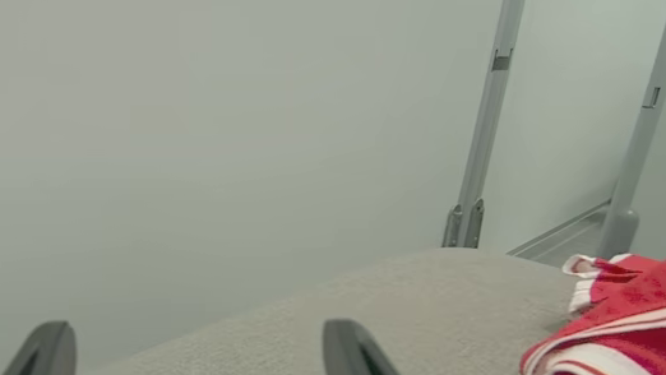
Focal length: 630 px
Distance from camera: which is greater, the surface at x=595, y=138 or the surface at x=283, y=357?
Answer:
the surface at x=595, y=138
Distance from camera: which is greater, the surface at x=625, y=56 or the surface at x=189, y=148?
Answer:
the surface at x=625, y=56
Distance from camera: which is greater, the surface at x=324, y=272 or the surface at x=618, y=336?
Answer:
the surface at x=324, y=272
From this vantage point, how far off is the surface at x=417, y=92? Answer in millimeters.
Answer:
1043 millimetres
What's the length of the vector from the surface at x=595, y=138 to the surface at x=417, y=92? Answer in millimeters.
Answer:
785 millimetres
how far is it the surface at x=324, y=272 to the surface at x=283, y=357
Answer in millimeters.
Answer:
626 millimetres
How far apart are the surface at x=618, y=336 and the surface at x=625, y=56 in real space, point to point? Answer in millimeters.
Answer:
1488 millimetres
